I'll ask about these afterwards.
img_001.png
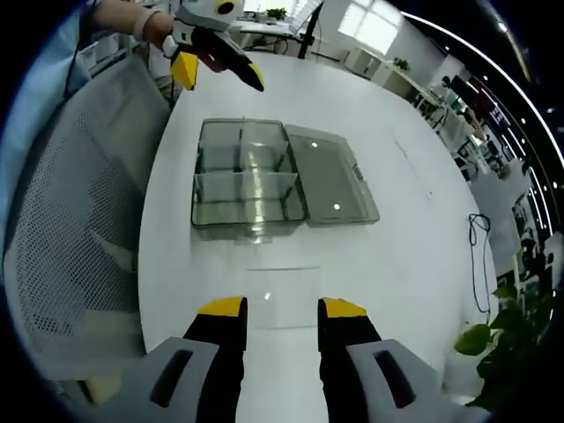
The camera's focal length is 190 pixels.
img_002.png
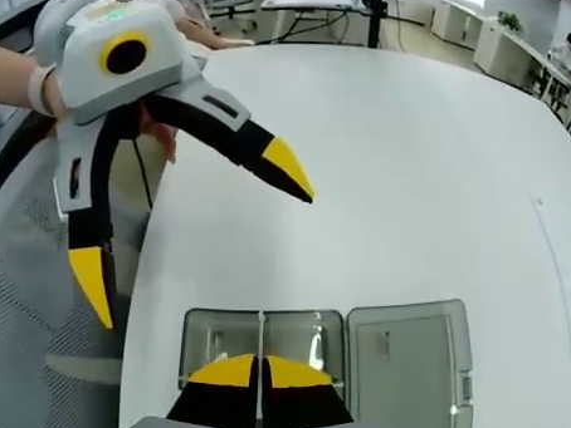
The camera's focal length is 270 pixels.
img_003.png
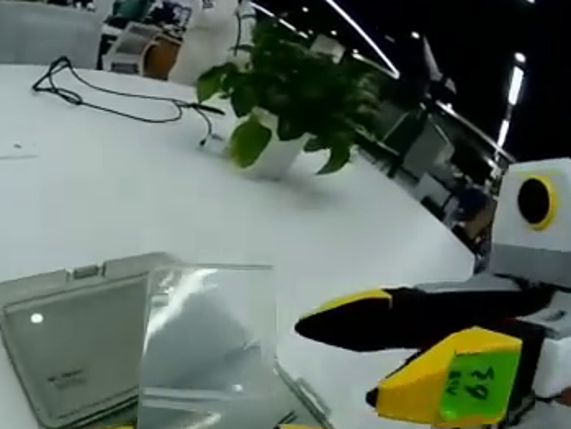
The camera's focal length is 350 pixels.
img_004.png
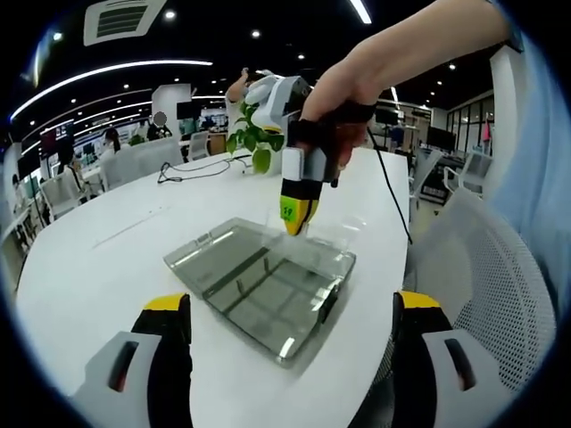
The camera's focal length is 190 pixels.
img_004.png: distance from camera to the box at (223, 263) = 24 centimetres
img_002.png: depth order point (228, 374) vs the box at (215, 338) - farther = the box at (215, 338)
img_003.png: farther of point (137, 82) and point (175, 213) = point (137, 82)
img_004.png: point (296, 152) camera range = 17 centimetres
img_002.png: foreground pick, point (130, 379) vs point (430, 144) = point (130, 379)
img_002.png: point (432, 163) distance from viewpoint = 32 centimetres
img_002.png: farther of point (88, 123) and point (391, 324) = point (391, 324)
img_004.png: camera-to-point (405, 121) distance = 442 centimetres
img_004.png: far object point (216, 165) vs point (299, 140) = point (216, 165)
